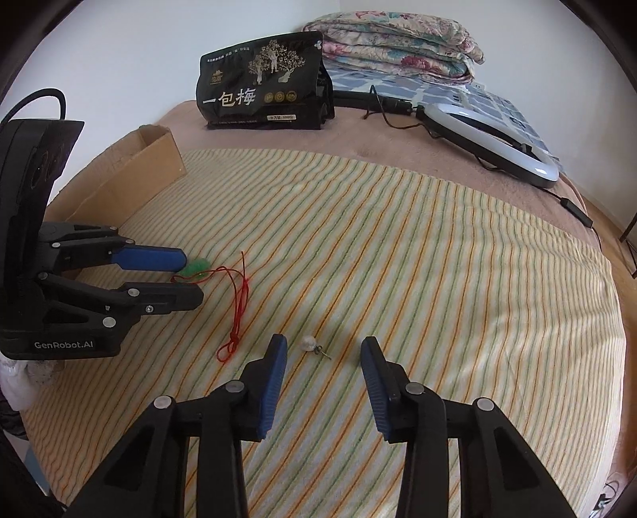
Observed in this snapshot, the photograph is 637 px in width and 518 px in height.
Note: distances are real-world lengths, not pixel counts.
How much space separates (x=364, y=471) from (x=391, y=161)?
27.9 centimetres

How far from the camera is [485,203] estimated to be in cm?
19.4

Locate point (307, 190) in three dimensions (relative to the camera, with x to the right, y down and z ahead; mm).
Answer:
(-12, -78, 211)

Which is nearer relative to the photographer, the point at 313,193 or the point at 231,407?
the point at 231,407

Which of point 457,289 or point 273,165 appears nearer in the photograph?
point 457,289

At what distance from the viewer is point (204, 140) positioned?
32.4 centimetres

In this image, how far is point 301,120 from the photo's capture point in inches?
11.71

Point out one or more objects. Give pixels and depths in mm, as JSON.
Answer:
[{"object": "pearl earring", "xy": [309, 342], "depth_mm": 130}]

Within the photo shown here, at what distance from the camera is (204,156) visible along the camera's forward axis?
27.8 cm

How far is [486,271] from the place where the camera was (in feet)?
0.49

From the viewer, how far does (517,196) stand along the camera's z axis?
210mm

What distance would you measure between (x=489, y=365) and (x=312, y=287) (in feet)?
0.40

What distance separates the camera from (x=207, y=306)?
150 mm

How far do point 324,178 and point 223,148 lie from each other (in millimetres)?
181

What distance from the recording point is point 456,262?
6.12 inches

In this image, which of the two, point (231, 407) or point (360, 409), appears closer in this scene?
point (231, 407)

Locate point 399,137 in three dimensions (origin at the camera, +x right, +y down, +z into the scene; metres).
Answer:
(0.109, -0.190, 0.284)

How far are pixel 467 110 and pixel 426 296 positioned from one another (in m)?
0.46
